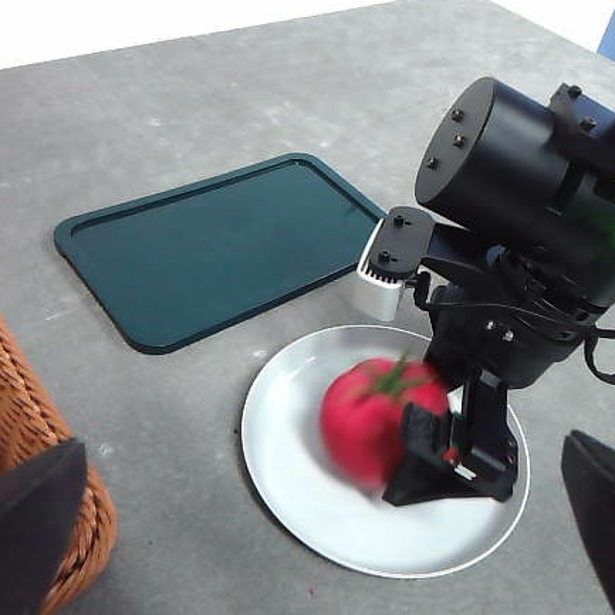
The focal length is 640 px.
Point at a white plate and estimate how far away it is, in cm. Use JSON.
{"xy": [425, 539], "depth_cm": 38.7}
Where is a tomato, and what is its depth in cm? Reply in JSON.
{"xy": [365, 399], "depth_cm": 39.0}
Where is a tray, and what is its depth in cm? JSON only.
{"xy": [185, 262], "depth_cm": 53.0}
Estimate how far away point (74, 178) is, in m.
0.593
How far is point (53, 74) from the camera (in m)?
0.719
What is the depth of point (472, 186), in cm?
29.6
